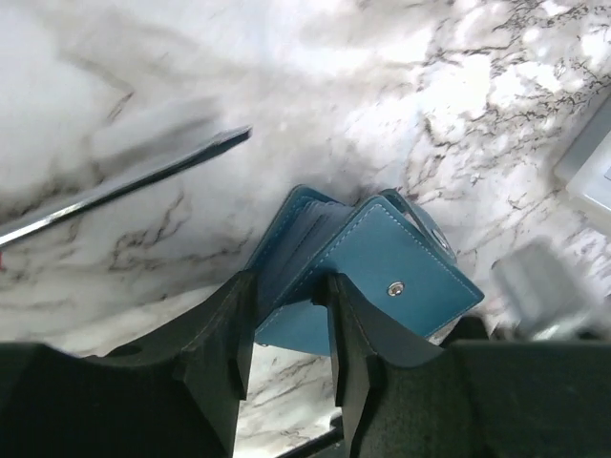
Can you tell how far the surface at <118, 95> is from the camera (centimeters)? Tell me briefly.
It's 9.9 centimeters away.
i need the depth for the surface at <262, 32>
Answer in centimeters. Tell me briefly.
Looks like 10.9 centimeters.
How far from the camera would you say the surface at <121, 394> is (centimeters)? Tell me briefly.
Its depth is about 4.8 centimeters.
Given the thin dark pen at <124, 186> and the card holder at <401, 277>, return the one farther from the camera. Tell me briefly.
It's the card holder.
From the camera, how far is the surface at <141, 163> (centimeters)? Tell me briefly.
Looks like 11.2 centimeters.
